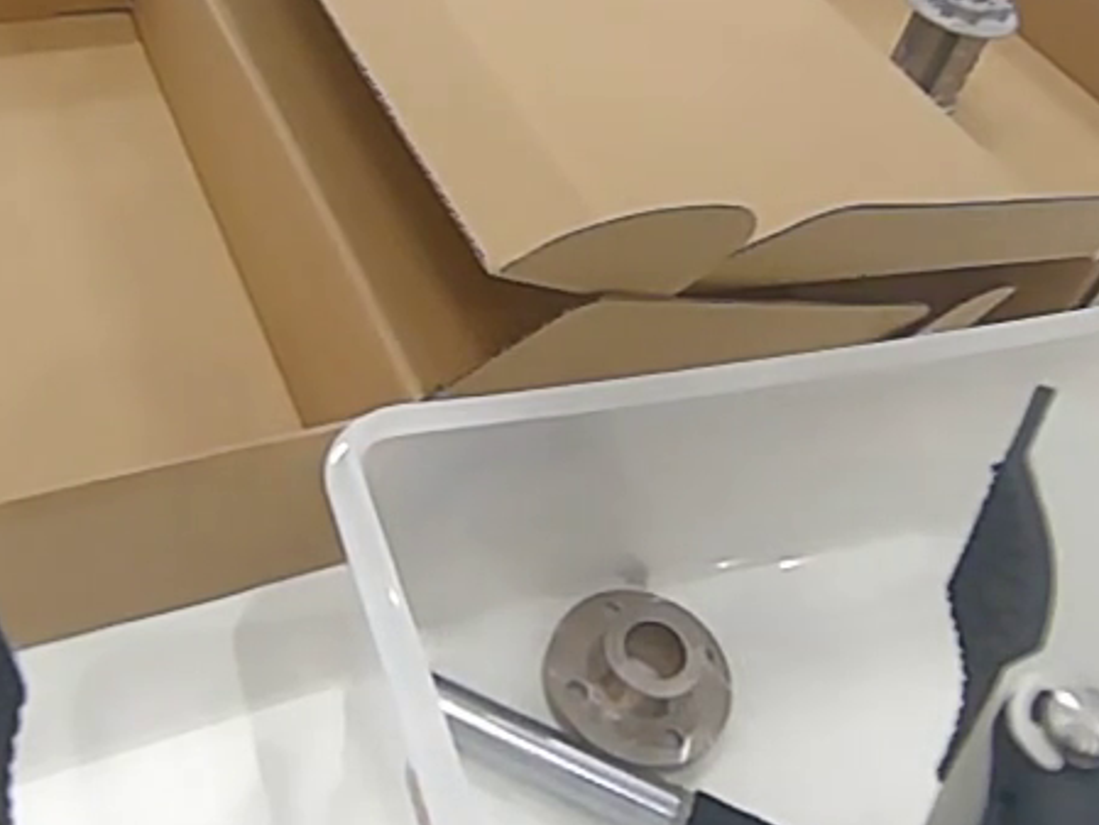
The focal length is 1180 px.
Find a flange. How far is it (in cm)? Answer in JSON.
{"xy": [635, 667], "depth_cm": 34.4}
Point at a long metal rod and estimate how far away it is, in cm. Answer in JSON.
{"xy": [662, 823], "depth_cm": 32.4}
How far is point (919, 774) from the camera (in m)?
0.354
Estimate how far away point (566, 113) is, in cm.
39.4
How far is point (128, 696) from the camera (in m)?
0.340
